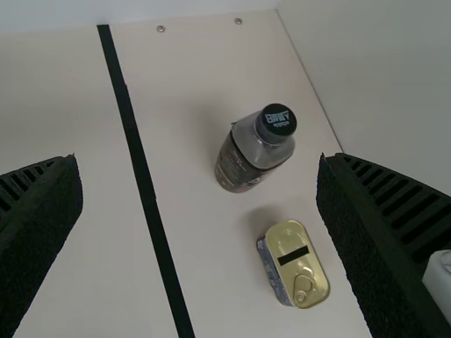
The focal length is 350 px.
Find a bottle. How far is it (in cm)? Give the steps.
Position in the image: (260, 142)
Endpoints: (235, 123), (273, 168)
Size in pixels = sqrt((273 - 235)**2 + (168 - 123)**2) = 59 px
Real size ~ 6.5 cm
Distance = focal length * real size / size in pixels = 350 * 6.5 / 59 = 38.6 cm
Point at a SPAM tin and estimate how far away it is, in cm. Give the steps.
Position in the image: (297, 277)
Endpoints: (274, 226), (309, 306)
Size in pixels = sqrt((309 - 274)**2 + (306 - 226)**2) = 87 px
Real size ~ 9.8 cm
Distance = focal length * real size / size in pixels = 350 * 9.8 / 87 = 39.4 cm
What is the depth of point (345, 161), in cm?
10.5
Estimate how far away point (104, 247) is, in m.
0.411
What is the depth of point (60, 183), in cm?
10.0
